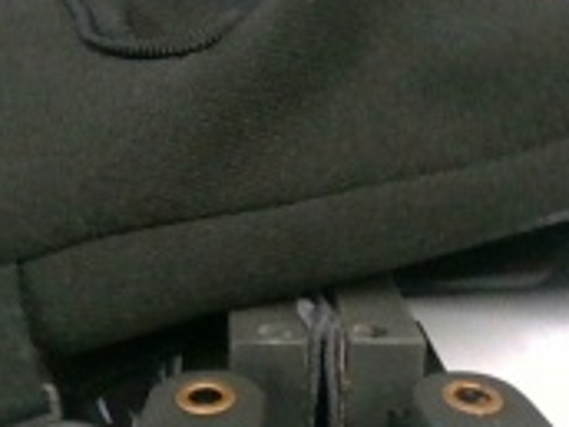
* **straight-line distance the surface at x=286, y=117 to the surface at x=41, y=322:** 2 inches
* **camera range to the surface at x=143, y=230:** 4 inches
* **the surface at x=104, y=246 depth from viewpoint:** 4 inches
